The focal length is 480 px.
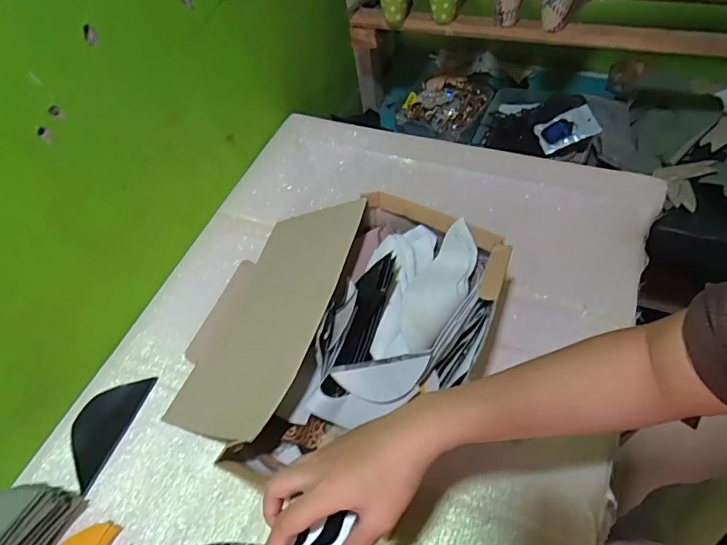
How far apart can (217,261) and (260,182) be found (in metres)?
0.157

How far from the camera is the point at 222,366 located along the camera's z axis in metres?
0.609

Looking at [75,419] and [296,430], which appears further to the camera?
[75,419]

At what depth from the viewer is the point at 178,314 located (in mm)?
657

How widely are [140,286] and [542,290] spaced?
52.4 centimetres

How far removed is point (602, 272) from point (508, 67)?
2.042 feet

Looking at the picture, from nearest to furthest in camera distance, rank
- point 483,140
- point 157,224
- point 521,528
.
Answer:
1. point 521,528
2. point 157,224
3. point 483,140

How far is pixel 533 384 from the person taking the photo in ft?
1.145

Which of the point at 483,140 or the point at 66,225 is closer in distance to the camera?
the point at 66,225

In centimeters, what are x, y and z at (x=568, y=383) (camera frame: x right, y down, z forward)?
(14.7, 8.0, 34.3)

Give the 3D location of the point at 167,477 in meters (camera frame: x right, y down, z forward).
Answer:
(-0.218, 0.228, 0.531)

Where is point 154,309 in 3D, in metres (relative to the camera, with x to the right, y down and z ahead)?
(-0.286, 0.051, 0.655)

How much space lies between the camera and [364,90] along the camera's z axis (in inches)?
42.44

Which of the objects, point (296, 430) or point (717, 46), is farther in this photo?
point (717, 46)

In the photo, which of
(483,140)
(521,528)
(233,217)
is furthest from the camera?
(483,140)

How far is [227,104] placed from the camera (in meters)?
0.709

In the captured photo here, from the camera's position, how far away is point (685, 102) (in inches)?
33.47

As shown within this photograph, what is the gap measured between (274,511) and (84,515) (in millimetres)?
298

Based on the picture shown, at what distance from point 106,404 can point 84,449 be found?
0.178 feet

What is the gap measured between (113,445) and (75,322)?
0.503ft

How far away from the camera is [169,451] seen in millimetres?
548

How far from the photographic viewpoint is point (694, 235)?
2.476 feet

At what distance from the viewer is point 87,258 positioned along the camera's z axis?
1.813 ft
